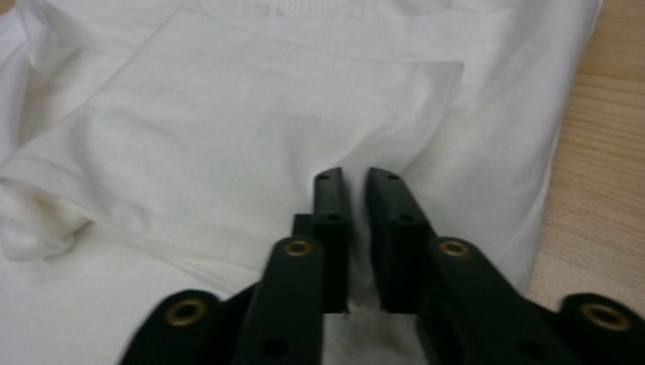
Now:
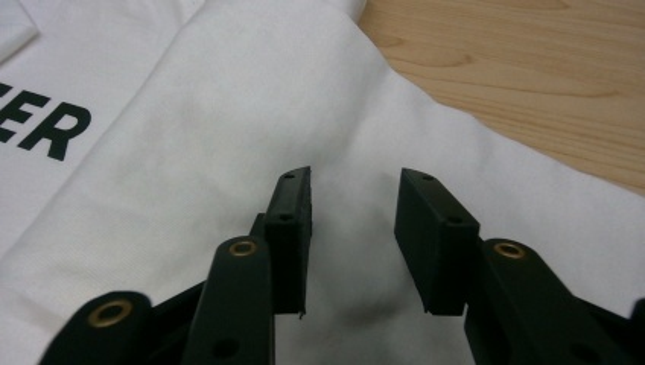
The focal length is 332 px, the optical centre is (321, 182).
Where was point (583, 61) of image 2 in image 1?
out of view
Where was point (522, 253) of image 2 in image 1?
on the gripper
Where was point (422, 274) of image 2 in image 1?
on the gripper
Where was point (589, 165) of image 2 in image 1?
out of view
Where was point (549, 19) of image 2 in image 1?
out of view
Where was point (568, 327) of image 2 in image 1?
on the gripper
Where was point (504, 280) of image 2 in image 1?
on the gripper
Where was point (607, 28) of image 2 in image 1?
out of view
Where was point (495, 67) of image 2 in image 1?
out of view
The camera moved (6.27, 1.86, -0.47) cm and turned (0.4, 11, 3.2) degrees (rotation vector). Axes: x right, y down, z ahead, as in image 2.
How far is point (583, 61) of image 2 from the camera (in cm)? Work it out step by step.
Same point in image 1: out of view, so can't triangulate
Depth by eye ≈ 15.8 cm
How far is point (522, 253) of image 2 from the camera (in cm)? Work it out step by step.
Same point in image 1: it moves with the camera, so can't triangulate
Depth by eye ≈ 6.7 cm
